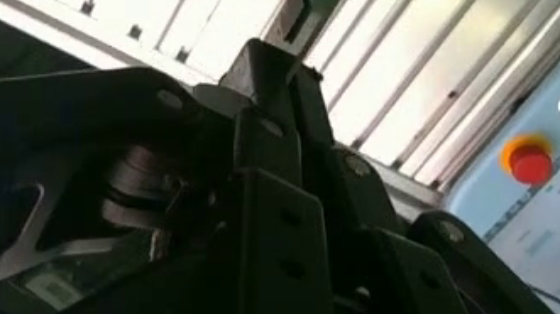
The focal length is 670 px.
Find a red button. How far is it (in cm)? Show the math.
Pixel: (528, 161)
Edge pixels: (510, 165), (552, 165)
Apparent size = 552 - 510 = 42 px
True size ≈ 3.0 cm
Depth = focal length · true size / apparent size = 670 · 3.0 / 42 = 47.9 cm
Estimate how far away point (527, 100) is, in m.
0.49
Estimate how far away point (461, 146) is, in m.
0.54
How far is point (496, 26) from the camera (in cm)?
48.8
